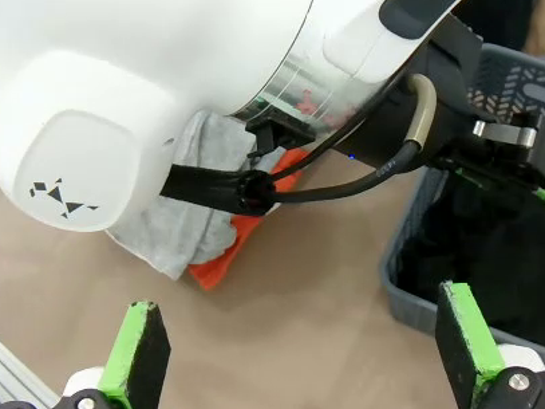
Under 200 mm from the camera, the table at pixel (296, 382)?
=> no
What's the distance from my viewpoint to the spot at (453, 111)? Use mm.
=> 224 mm
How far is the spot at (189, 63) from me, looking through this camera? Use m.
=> 0.160 m
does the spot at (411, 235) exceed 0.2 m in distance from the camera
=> yes
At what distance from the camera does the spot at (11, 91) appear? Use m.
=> 0.154 m
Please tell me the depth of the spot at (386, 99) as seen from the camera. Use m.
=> 0.204 m
